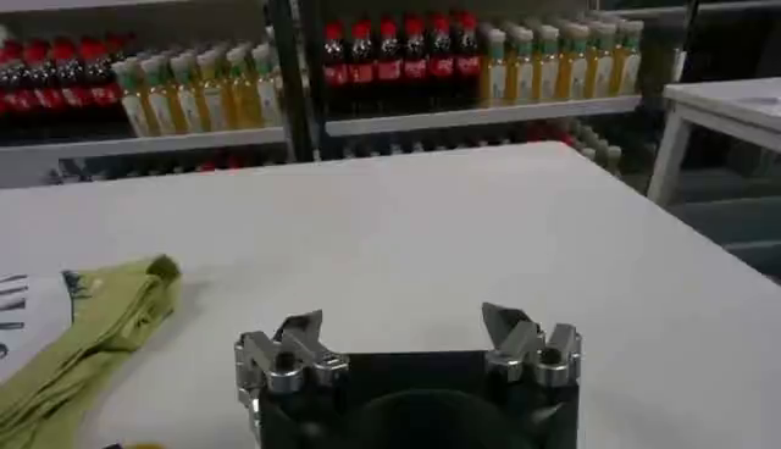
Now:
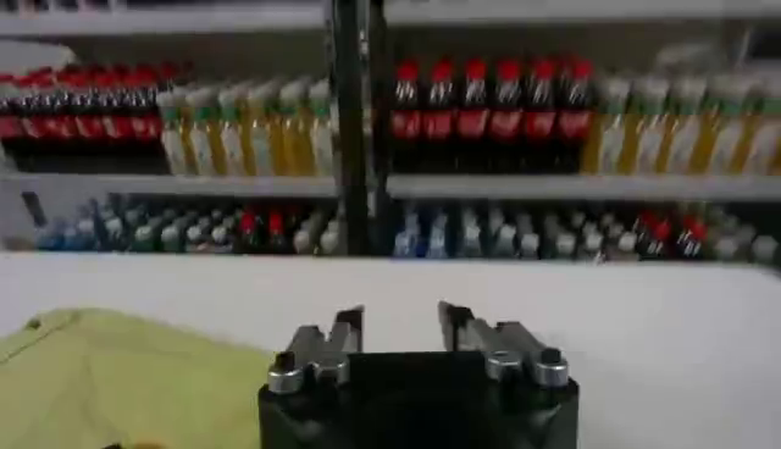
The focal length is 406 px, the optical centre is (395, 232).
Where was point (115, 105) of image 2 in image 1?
[72, 76]
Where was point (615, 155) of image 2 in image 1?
[501, 87]
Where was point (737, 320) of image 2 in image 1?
[533, 163]
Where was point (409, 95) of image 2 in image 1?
[336, 51]
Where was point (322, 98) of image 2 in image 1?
[264, 57]
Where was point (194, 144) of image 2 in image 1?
[153, 106]
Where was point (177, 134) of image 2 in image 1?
[136, 98]
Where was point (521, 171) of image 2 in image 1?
[432, 107]
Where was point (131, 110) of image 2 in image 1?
[88, 79]
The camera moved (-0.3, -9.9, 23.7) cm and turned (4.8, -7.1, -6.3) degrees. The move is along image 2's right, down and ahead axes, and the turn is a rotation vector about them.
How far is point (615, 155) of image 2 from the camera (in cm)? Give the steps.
In image 1: (501, 87)
Lens distortion: small
Without the rotation = (501, 87) rotated by (-4.8, 7.1, 6.3) degrees = (567, 134)
Shift in x = 567 - 615 = -48 px
Pixels from centre = 567 - 395 = 172 px
Depth = (focal length * move right - pixels from centre * move ahead) / shift = (406 * (-0.3) - 172 * 23.7) / (-48) = (-121.8 - 4076.4) / (-48) = -4198.2 / (-48) = 87.5 cm
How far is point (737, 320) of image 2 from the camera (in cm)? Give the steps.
In image 1: (533, 163)
Lens distortion: small
Without the rotation = (533, 163) rotated by (-4.8, 7.1, 6.3) degrees = (596, 214)
Shift in x = 596 - 737 = -141 px
Pixels from centre = 596 - 395 = 201 px
Depth = (focal length * move right - pixels from centre * move ahead) / shift = (406 * (-0.3) - 201 * 23.7) / (-141) = (-121.8 - 4763.7) / (-141) = -4885.5 / (-141) = 34.6 cm
